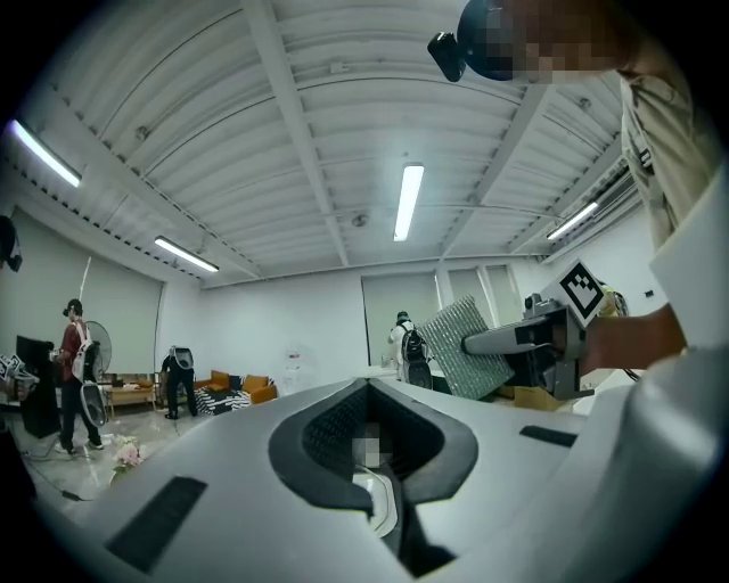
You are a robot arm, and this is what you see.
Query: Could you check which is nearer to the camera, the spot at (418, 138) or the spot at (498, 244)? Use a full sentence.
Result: In the depth comparison of the spot at (418, 138) and the spot at (498, 244), the closer one is the spot at (418, 138).
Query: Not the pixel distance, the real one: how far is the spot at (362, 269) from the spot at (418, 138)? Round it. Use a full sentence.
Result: A straight line from the spot at (362, 269) to the spot at (418, 138) would be 2.5 m long.
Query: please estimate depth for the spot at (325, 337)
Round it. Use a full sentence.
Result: The camera's distance to the spot at (325, 337) comes out to 3.1 m.
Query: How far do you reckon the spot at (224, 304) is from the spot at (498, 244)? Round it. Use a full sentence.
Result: In the real scene, the spot at (224, 304) and the spot at (498, 244) are separated by 6.3 m, point to point.
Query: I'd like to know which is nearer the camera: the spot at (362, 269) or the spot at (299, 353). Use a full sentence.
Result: Weighing the spot at (362, 269) against the spot at (299, 353) for camera distance, the nearer is the spot at (299, 353).
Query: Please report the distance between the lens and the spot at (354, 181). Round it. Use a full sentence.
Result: Judging by eye, the spot at (354, 181) is 1.7 m from the camera.
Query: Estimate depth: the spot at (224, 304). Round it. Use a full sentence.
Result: Judging by eye, the spot at (224, 304) is 3.4 m from the camera.
